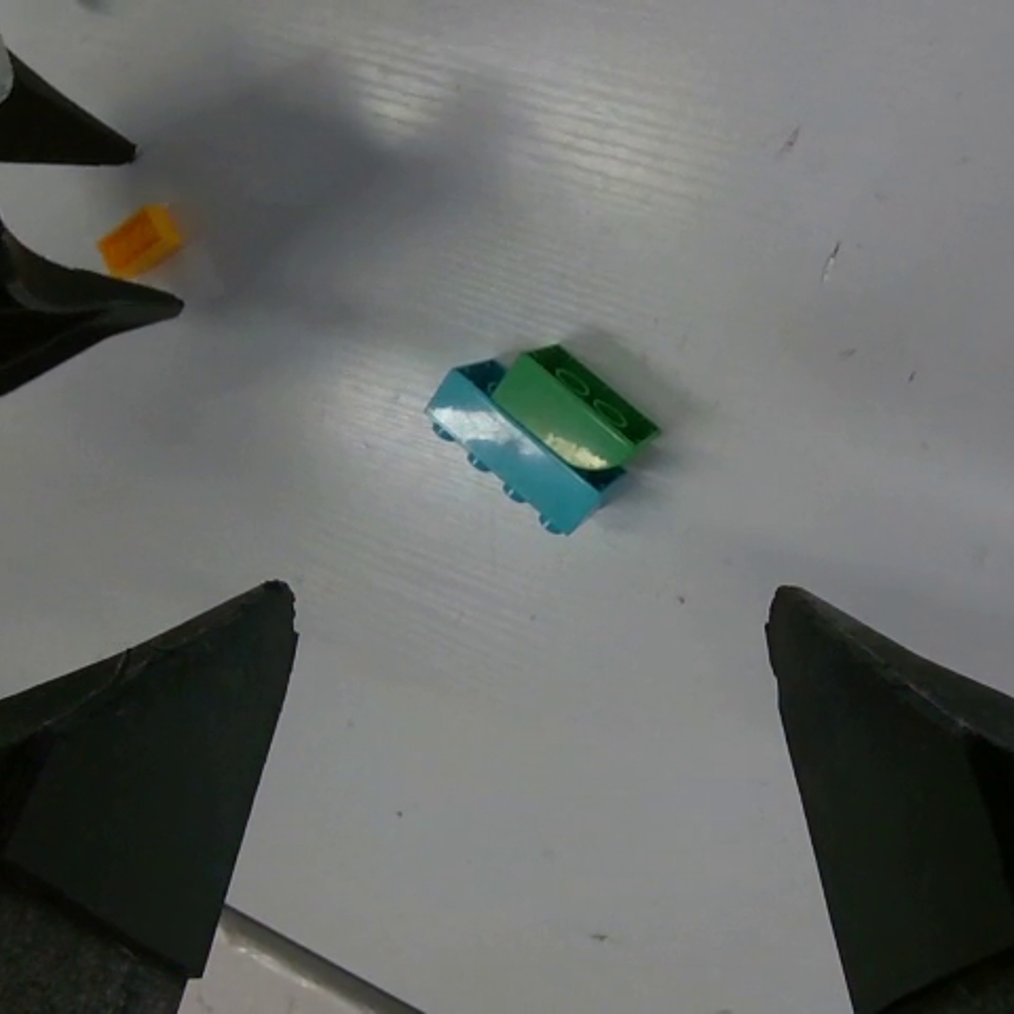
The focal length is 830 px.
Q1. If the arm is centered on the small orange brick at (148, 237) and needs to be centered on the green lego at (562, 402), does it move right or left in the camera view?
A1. right

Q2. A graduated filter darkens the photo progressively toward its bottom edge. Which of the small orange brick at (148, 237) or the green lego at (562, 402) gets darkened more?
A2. the green lego

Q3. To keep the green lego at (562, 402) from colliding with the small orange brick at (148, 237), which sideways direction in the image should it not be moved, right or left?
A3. left

